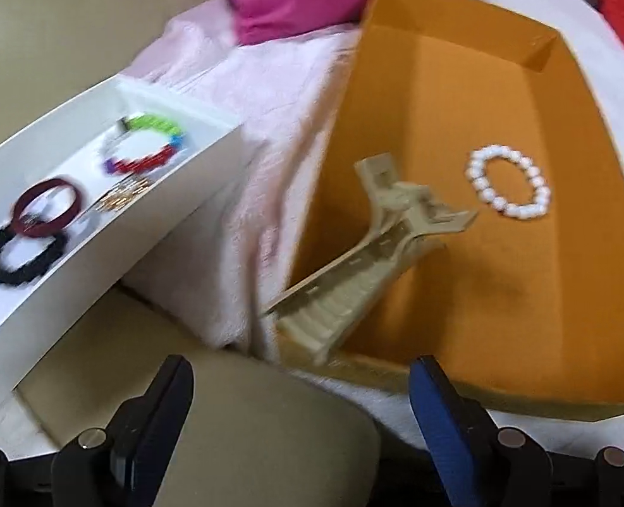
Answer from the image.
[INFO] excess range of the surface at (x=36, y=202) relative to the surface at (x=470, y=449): 12.8 cm
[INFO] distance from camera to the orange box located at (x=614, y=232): 18.6 cm
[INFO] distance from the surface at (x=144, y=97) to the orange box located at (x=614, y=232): 33.0 cm
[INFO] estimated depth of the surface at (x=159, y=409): 7.9 cm
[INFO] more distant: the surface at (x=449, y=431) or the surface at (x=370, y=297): The surface at (x=370, y=297)
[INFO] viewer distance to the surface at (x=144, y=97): 24.9 cm
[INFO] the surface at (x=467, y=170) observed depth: 24.6 cm
